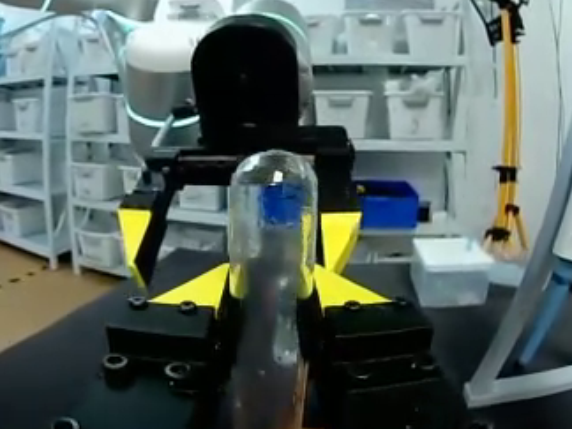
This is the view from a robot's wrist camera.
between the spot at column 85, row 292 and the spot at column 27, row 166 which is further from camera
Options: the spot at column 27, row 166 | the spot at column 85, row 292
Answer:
the spot at column 27, row 166
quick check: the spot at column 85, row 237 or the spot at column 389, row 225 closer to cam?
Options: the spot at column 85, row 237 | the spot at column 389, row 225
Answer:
the spot at column 389, row 225
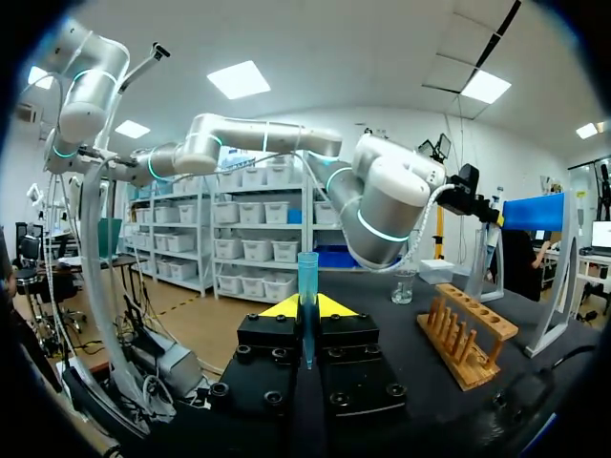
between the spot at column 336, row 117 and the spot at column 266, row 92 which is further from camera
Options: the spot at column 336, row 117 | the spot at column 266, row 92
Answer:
the spot at column 336, row 117
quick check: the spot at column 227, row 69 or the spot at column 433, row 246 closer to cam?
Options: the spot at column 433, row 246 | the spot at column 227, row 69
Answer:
the spot at column 227, row 69
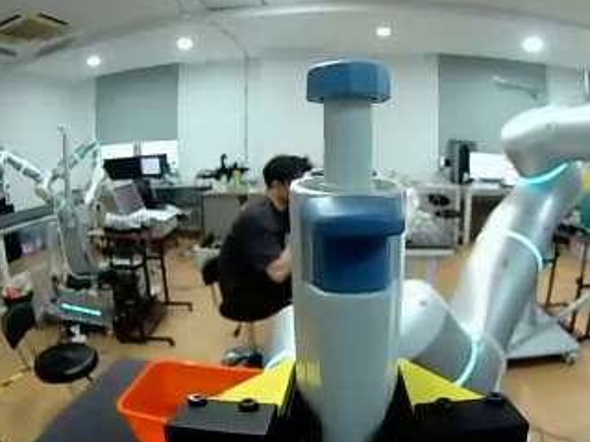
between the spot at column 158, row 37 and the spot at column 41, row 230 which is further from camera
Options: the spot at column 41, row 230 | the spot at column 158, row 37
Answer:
the spot at column 41, row 230
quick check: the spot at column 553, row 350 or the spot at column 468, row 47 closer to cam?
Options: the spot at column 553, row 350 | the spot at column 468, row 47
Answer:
the spot at column 553, row 350
